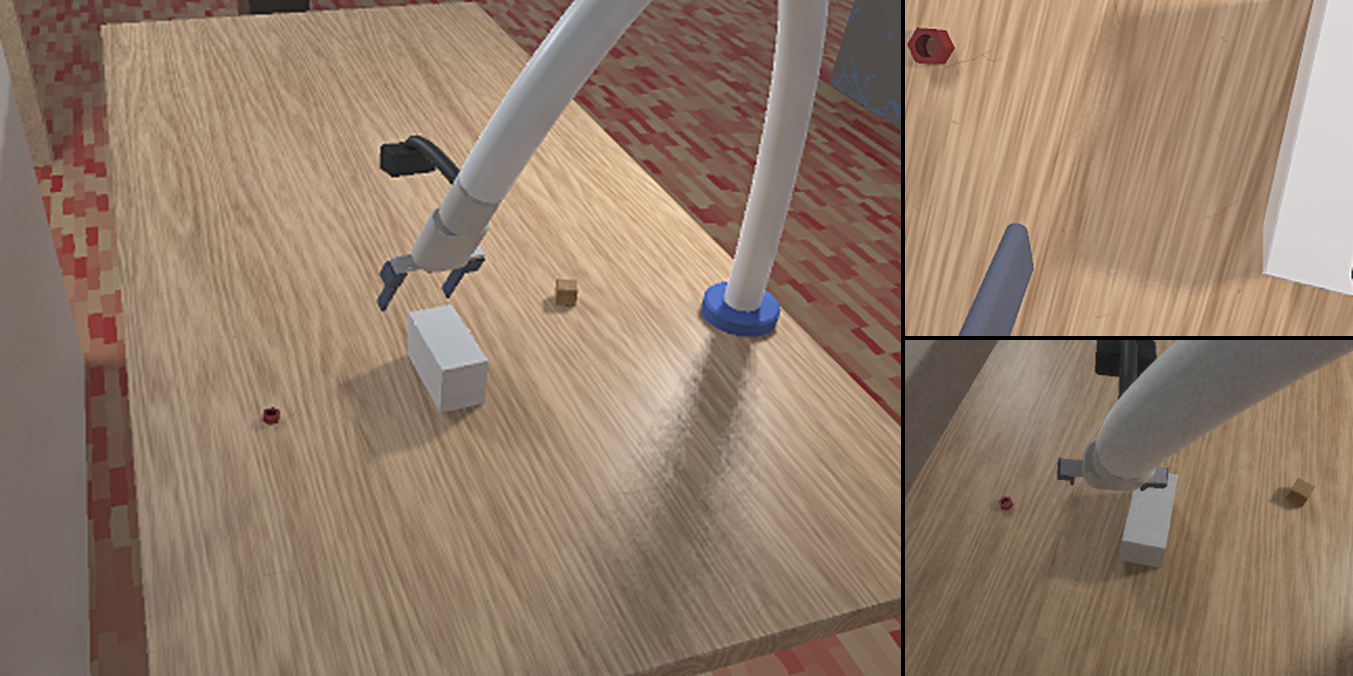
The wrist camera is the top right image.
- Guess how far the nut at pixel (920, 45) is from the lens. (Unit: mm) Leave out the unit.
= 264
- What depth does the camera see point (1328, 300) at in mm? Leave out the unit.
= 245
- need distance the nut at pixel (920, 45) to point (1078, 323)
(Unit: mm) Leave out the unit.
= 148
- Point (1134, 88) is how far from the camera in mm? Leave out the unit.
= 248
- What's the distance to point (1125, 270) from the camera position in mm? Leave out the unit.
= 265
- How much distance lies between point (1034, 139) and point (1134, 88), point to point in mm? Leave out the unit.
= 53
